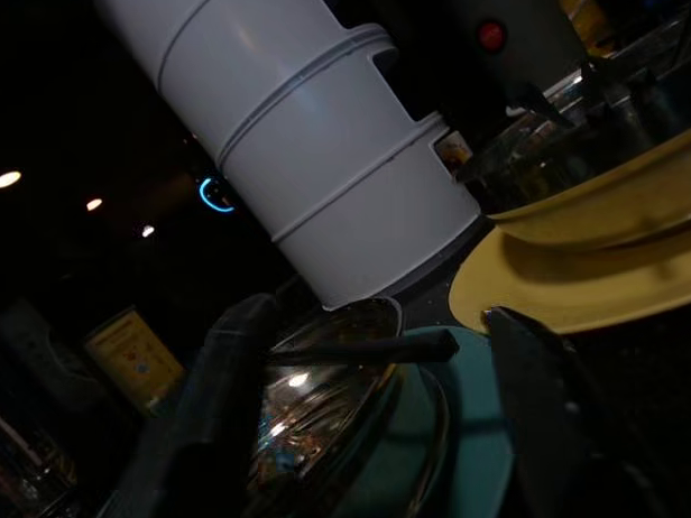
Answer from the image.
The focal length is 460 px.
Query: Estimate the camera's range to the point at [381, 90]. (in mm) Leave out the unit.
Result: 435
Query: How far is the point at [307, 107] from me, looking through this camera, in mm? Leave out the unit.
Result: 422
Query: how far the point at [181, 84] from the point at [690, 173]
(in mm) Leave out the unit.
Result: 448
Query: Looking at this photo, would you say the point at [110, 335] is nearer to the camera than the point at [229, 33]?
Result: no
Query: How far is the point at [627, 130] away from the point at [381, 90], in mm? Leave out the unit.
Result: 306
